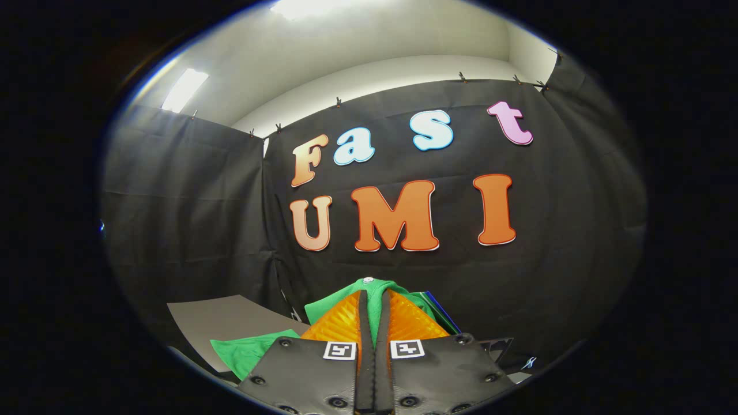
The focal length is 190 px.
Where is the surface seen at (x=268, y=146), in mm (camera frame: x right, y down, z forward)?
(-888, -665, 1312)

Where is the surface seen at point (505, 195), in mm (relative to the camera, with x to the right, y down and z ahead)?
(522, -93, 613)

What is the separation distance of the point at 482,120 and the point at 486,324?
3.457ft

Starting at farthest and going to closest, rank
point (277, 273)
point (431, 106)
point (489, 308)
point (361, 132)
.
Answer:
1. point (277, 273)
2. point (361, 132)
3. point (431, 106)
4. point (489, 308)

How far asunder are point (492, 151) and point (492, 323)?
846mm

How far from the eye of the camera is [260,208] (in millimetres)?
1149

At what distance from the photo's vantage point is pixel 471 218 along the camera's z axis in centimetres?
66.2

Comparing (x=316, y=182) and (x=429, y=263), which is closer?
(x=429, y=263)

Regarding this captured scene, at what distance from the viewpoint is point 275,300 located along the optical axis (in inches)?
41.76

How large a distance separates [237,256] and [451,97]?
162.1 cm

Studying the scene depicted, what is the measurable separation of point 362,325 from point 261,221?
1298 mm

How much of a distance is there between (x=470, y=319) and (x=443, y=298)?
0.182 metres

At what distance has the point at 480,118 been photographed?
672 millimetres

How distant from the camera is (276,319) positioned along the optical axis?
1.366ft

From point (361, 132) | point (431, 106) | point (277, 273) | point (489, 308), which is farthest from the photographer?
point (277, 273)

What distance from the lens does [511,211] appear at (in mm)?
599

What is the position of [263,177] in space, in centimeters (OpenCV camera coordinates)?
(-82.6, -32.3, 121.2)

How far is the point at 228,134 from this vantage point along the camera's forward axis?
0.957 metres

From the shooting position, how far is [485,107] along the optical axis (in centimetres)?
66.3

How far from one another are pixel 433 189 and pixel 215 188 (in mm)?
1266

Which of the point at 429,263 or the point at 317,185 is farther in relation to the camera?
the point at 317,185

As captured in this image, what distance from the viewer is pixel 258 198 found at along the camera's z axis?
3.787 ft
